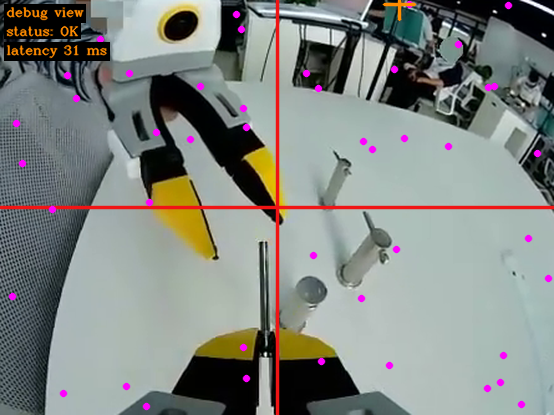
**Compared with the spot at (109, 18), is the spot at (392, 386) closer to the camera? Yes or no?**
No

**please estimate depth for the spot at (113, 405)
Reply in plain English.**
It's 4.8 inches away.

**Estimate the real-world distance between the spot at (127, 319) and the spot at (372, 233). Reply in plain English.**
About 8.0 inches, straight-line.

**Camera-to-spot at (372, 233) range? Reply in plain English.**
The camera is 7.6 inches from the spot at (372, 233).

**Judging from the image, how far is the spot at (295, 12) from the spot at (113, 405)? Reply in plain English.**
The distance is about 26.4 inches.

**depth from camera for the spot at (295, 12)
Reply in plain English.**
The camera is 17.8 inches from the spot at (295, 12).

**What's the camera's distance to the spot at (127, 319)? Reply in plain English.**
I'd estimate 6.7 inches.

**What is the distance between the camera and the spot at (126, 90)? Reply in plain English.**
It's roughly 5.4 inches from the lens.

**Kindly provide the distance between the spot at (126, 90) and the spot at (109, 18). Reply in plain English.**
I'd say 2.1 inches.

